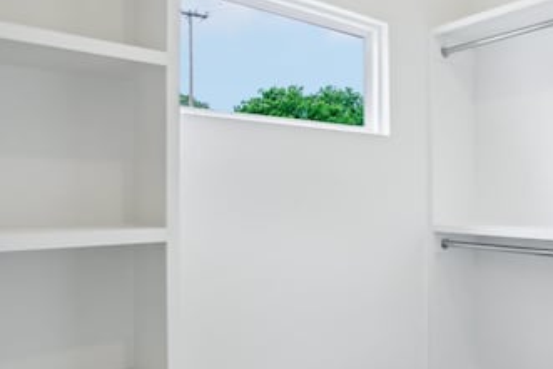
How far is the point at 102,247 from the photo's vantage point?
5.23ft

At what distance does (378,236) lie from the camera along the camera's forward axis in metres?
2.28

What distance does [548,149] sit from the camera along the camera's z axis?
7.45 feet

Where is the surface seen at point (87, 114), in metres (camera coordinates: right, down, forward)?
(-0.54, -0.20, 1.57)

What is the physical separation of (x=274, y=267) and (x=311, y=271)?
183 mm

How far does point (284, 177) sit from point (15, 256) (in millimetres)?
932

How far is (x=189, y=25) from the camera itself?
1.93 meters

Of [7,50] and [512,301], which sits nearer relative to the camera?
[7,50]

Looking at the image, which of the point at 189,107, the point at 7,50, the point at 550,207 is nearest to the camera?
the point at 7,50

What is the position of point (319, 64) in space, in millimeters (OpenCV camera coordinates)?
(207, -540, 2234)

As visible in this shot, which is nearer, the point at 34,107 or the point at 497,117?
the point at 34,107

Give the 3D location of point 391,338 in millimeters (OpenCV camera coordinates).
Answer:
(562, 743, 2309)

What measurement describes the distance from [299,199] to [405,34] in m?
1.01

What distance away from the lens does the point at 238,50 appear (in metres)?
2.03

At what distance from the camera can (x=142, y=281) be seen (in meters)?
1.52

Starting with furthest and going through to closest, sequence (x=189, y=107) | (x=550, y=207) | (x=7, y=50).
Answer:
(x=550, y=207), (x=189, y=107), (x=7, y=50)

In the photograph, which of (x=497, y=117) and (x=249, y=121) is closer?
(x=249, y=121)

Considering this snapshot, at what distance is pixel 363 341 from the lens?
2.22 metres

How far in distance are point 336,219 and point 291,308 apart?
423 mm

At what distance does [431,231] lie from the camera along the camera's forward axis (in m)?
2.45

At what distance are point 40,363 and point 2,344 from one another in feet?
0.36

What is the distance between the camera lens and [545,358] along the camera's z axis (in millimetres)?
2260

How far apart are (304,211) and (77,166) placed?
87cm
